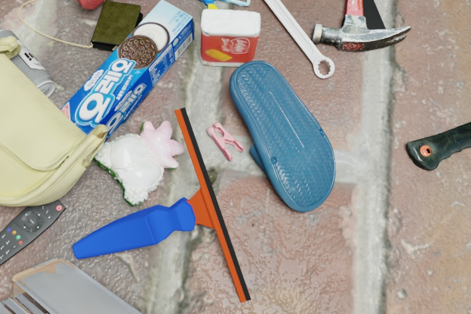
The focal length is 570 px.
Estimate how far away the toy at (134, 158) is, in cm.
73.7
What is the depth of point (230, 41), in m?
0.752
